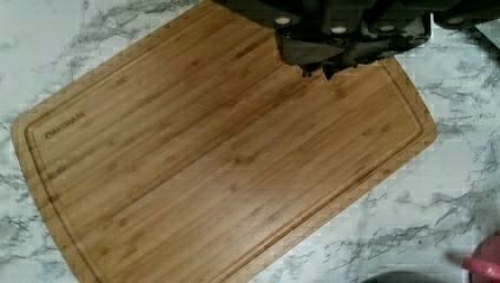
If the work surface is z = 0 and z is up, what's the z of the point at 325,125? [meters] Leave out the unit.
0.016
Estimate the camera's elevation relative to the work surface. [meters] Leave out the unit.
0.413
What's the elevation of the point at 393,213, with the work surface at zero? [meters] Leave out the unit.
0.000
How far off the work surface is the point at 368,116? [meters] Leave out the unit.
0.015
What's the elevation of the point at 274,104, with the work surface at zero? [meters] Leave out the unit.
0.017
